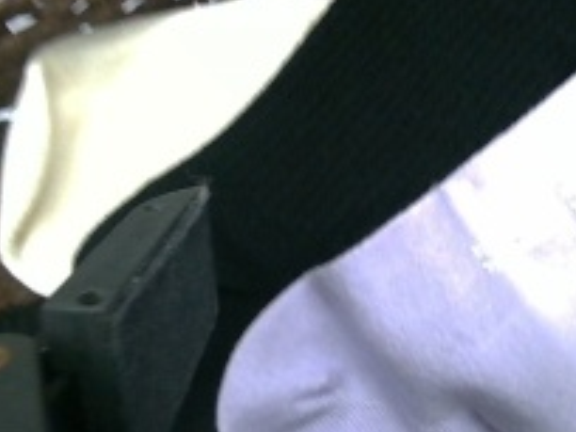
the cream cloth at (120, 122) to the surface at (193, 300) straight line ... 8.1 centimetres.
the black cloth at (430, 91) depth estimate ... 14.4 centimetres.
